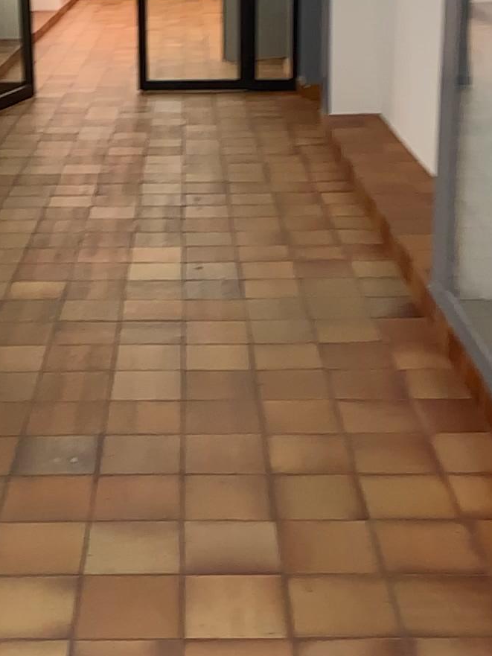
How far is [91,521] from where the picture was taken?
125 inches

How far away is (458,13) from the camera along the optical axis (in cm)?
414

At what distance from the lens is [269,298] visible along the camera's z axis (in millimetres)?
4751

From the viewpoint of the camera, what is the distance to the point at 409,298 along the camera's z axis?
4.80 metres

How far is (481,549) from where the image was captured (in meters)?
3.09

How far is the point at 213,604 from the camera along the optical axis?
2.84 metres

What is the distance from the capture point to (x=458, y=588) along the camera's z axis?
2925 millimetres

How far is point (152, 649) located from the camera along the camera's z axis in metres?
2.67

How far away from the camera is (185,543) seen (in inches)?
121

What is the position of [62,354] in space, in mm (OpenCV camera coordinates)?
(-647, 92, 4193)
